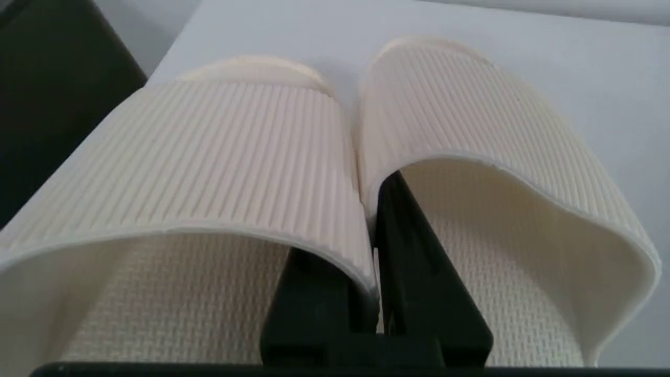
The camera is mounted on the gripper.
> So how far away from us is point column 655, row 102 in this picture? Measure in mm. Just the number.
274
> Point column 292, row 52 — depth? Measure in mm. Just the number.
339
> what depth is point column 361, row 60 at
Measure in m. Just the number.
0.318
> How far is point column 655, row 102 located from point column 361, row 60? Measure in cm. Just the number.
24.3
